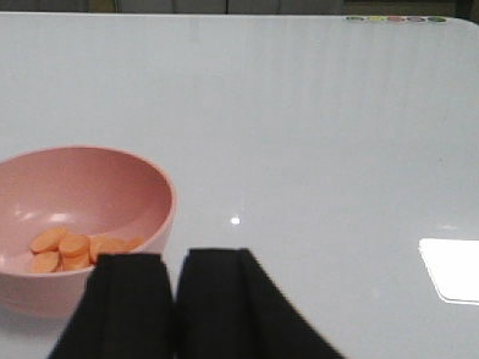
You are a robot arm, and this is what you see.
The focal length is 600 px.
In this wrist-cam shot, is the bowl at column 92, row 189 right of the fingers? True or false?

False

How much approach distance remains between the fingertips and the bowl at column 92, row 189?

The bowl at column 92, row 189 is 283 millimeters ahead.

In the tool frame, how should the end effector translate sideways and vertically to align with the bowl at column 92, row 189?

It's 53 millimeters left and 115 millimeters down in the gripper's frame.

